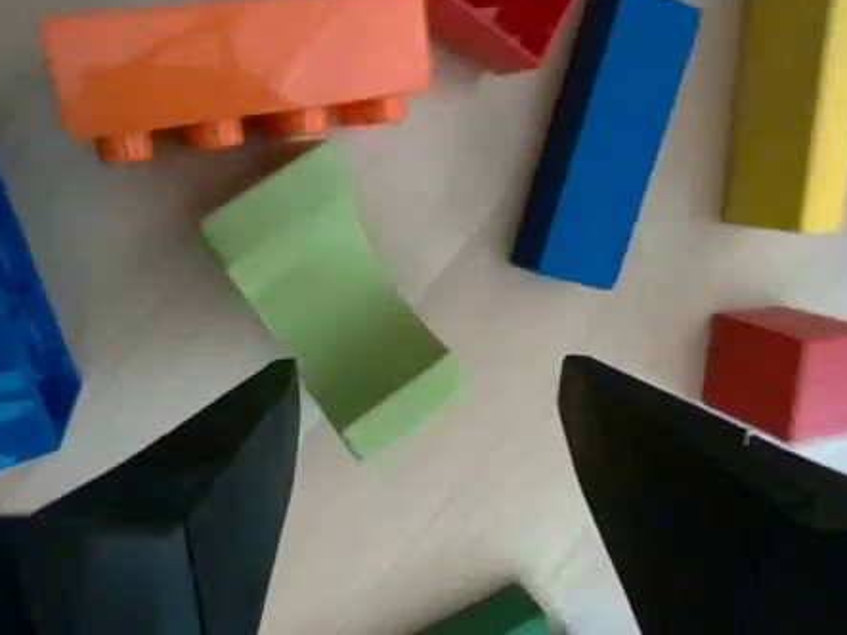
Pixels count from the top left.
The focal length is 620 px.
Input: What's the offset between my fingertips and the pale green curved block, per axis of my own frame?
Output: 19 mm to the left; 8 mm up; 26 mm forward
